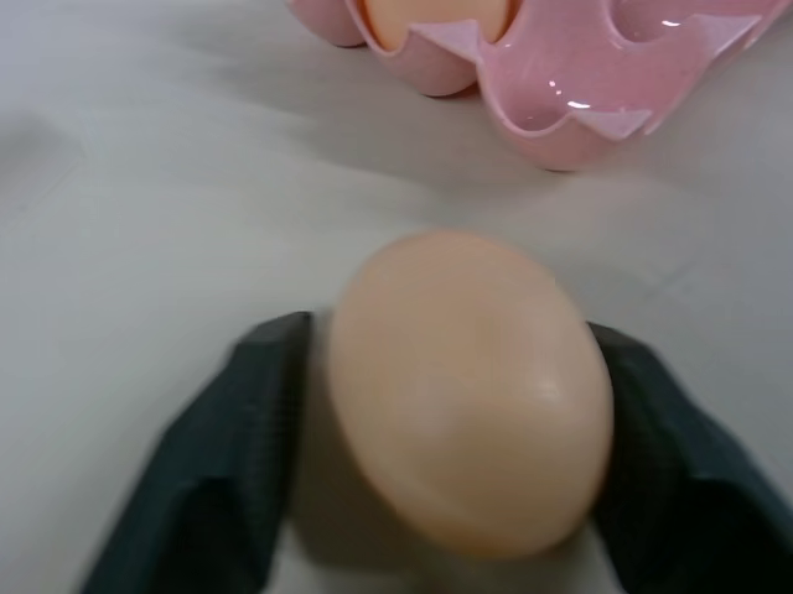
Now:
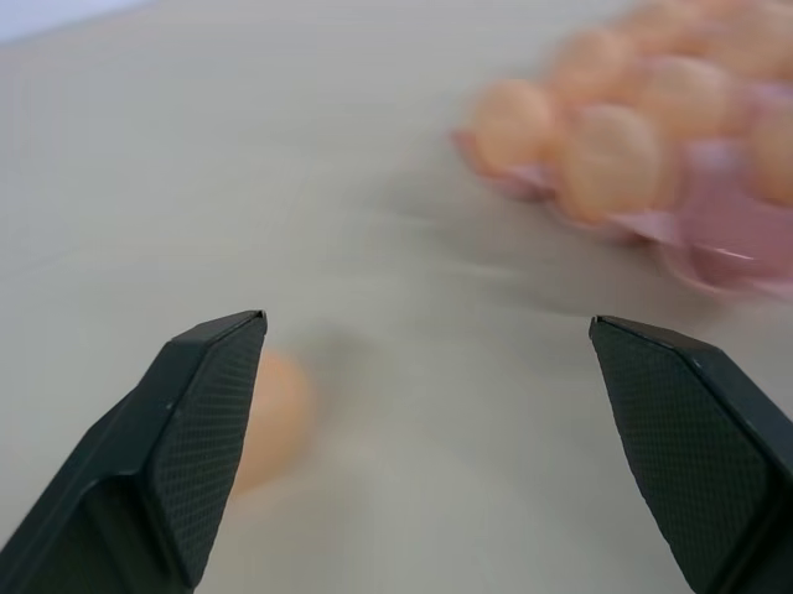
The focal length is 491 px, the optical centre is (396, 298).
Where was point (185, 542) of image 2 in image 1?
on the gripper
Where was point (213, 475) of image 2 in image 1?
on the gripper
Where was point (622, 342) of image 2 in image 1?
on the gripper
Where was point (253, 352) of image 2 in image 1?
on the gripper
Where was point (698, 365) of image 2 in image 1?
on the gripper
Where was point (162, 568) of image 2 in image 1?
on the gripper
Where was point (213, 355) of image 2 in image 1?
on the gripper
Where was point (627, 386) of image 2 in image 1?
on the gripper
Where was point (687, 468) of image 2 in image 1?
on the gripper
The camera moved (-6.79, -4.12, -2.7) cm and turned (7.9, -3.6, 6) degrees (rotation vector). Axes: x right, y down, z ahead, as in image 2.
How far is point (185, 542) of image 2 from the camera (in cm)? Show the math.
Same point in image 1: it moves with the camera, so can't triangulate
Estimated depth ≈ 6.4 cm
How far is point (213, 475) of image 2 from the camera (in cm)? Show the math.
Same point in image 1: it moves with the camera, so can't triangulate
Estimated depth ≈ 7.2 cm
